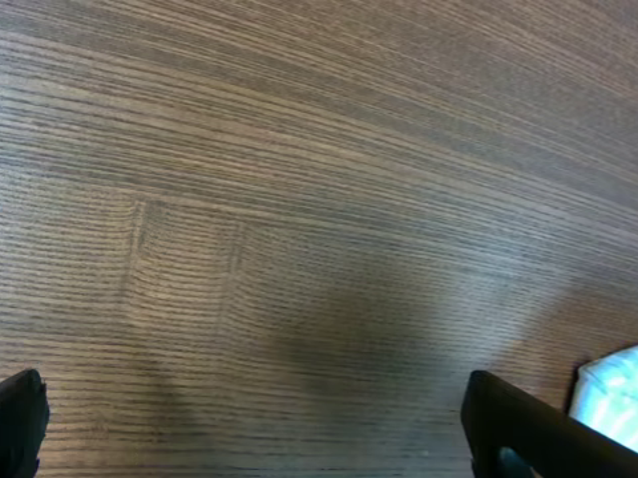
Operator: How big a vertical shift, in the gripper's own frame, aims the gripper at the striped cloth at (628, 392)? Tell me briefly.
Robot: Should be 9.1 centimeters down.
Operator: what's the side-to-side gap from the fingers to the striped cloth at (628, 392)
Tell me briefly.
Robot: 18.7 centimeters right, roughly.
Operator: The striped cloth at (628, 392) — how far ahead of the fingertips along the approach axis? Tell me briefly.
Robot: 8.9 centimeters along the approach axis.
